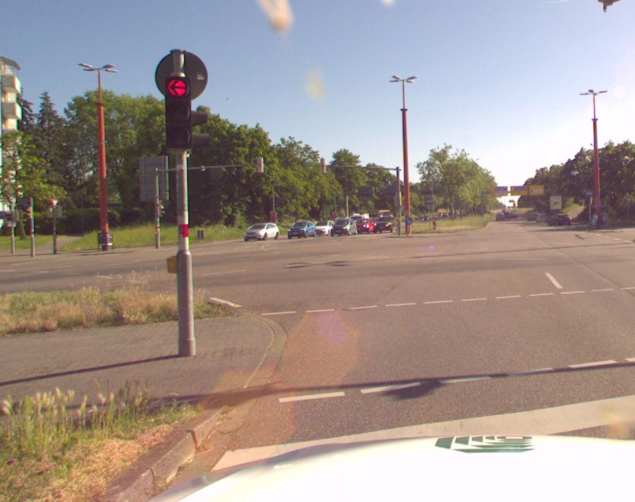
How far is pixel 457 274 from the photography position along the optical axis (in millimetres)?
14817

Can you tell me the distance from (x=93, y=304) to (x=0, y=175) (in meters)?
51.9

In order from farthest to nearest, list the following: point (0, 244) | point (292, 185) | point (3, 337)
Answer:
point (292, 185), point (0, 244), point (3, 337)

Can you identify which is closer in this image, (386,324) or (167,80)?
(167,80)

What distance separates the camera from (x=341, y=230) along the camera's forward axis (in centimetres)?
5187

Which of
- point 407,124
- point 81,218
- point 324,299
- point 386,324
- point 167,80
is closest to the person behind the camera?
point 167,80

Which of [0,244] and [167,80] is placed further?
[0,244]

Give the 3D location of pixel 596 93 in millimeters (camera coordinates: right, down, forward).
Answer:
(25745, -14324, 49619)

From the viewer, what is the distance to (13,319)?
35.1 ft

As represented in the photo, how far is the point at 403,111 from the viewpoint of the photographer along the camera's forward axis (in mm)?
47436

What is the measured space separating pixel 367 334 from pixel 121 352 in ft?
9.57

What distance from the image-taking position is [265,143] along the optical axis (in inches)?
2770

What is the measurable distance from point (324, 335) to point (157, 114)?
82761 millimetres

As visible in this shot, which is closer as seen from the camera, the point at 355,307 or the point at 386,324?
the point at 386,324

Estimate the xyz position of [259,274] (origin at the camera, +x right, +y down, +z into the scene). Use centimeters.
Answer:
(-135, 63, 1747)

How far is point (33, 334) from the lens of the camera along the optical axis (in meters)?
10.3

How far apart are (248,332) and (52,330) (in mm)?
3245

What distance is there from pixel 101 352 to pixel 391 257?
591 inches

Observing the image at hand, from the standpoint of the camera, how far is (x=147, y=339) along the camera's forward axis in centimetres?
874

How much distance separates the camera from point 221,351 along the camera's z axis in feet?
25.1

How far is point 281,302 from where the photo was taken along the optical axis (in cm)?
1173

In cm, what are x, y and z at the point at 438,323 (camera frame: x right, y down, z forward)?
(185, 108, 876)

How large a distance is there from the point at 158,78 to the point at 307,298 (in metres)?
5.64
